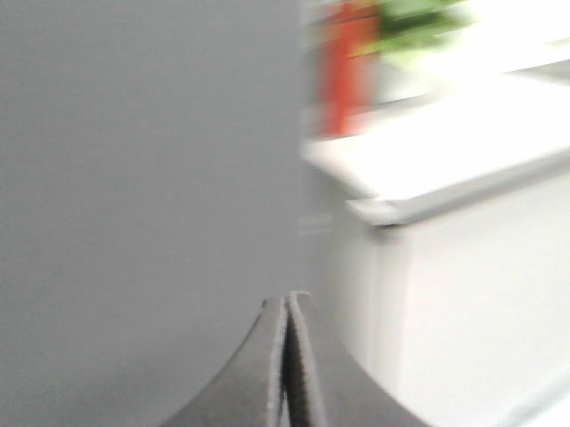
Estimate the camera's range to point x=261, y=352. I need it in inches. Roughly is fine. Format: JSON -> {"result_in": 3}
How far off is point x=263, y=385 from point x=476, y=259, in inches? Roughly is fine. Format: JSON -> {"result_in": 33}
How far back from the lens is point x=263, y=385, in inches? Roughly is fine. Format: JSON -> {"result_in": 3}
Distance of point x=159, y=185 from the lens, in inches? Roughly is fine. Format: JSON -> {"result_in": 14}
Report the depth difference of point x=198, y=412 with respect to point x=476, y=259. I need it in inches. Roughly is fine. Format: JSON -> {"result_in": -30}
